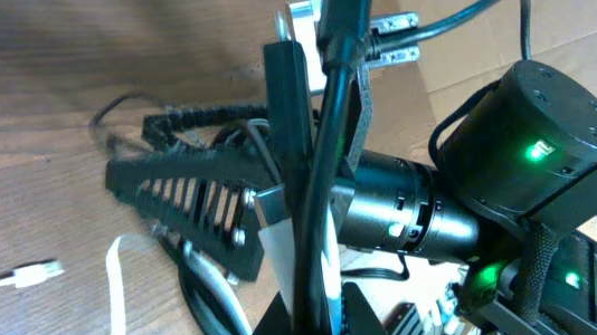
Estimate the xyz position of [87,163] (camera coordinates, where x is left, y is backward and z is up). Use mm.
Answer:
(184, -330, 3)

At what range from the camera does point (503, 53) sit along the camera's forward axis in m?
0.721

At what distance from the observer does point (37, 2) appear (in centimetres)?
32.9

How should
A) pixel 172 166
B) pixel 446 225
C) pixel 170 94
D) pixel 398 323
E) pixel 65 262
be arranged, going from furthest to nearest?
pixel 398 323, pixel 170 94, pixel 65 262, pixel 446 225, pixel 172 166

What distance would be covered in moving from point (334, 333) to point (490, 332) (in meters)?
0.146

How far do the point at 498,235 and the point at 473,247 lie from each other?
1.4 cm

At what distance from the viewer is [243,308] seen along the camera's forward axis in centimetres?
40.4

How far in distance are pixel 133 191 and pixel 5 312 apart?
0.201 m

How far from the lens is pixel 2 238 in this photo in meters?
0.281

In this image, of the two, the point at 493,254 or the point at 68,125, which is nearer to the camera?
the point at 493,254

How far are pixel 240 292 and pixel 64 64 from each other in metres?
0.280

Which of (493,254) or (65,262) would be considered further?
(65,262)

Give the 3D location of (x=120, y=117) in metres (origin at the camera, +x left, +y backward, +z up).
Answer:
(0.169, -0.356, 0.047)

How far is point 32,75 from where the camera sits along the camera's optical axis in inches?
12.43

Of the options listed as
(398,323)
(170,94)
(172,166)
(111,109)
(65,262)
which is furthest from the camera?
(398,323)

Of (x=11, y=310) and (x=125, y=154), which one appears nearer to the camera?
(x=11, y=310)

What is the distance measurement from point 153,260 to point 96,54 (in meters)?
0.202

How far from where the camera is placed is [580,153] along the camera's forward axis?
0.136m

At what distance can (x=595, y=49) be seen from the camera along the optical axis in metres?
0.623

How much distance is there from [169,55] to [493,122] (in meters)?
0.352

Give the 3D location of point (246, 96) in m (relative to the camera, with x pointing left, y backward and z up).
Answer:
(0.065, -0.468, 0.090)

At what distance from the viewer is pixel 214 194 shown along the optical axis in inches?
6.49

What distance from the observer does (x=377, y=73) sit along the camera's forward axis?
0.703 metres
